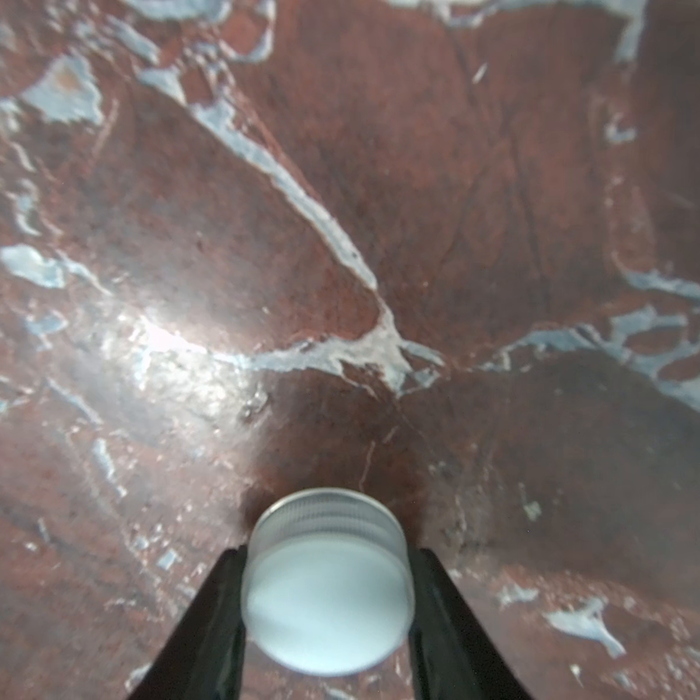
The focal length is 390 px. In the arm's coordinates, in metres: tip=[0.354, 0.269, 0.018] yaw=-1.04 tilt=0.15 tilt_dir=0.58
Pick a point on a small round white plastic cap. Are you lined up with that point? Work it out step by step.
Small round white plastic cap: at (326, 577)
Spot straight below the gripper: (332, 568)
Offset right in the picture ≈ -0.002 m
Offset up in the picture ≈ 0.010 m (measured in the arm's xy plane; from this camera angle, the point appears below the landing spot)
Picture right, in the arm's axes = (cos(yaw), sin(yaw)) = (cos(-1.04), sin(-1.04)) = (0.506, -0.862)
Picture up, in the arm's axes = (-sin(yaw), cos(yaw)) = (0.862, 0.506)
Move = offset right × picture right + offset up × picture up = -0.002 × (0.506, -0.862) + 0.010 × (0.862, 0.506) = (0.008, 0.007) m
Target = tip + move = (0.354, 0.269) + (0.008, 0.007) = (0.362, 0.276) m
Length of the move = √(0.008² + 0.007²) = 0.011 m
Lined up (within 0.02 m)? 0.011 < 0.02, so yes
